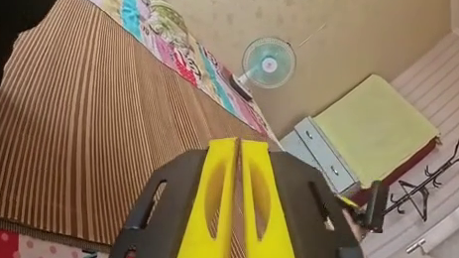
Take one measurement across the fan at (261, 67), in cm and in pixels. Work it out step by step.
True size: about 43.8 cm
Edges: (243, 58), (287, 81)
Size in pixels = sqrt((287 - 243)^2 + (81 - 58)^2) = 50 px
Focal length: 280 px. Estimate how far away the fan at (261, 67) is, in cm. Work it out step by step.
Distance = focal length * true size / size in pixels = 280 * 43.8 / 50 = 245.3 cm
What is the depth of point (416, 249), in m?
2.927
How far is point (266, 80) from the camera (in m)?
2.436
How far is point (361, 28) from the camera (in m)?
2.846
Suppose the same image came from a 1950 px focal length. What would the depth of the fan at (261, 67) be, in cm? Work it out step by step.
Distance = focal length * true size / size in pixels = 1950 * 43.8 / 50 = 1708.2 cm
